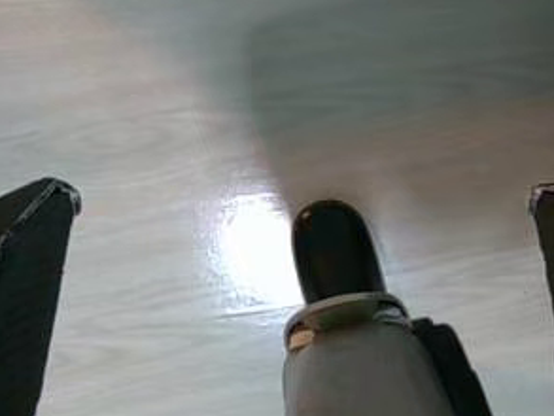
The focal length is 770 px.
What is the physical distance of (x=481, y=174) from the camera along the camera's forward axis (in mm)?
662

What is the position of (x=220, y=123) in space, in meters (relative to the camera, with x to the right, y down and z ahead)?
(-0.048, -0.072, 0.656)

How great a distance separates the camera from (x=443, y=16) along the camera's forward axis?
0.631 m

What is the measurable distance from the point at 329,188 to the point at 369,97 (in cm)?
8.5

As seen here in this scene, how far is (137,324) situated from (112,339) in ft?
0.087

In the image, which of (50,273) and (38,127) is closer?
(50,273)

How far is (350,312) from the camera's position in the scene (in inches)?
14.17

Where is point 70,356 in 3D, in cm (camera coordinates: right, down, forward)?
(-18.5, 13.2, 70.6)

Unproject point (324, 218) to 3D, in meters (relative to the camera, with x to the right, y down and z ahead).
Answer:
(0.040, 0.008, 0.662)

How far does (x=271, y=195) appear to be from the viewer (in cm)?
67.0

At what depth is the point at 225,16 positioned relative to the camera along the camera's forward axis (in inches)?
24.94

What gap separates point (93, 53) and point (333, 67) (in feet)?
0.668

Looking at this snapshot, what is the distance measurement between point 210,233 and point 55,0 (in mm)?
239

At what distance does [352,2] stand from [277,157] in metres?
0.145

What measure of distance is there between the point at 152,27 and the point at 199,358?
0.295 m

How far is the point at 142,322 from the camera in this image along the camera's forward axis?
2.293 ft

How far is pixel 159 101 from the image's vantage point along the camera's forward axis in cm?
65.2

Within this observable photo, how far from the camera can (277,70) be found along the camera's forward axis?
644 mm

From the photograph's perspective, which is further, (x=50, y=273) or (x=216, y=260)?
(x=216, y=260)

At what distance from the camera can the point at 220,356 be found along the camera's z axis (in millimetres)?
706
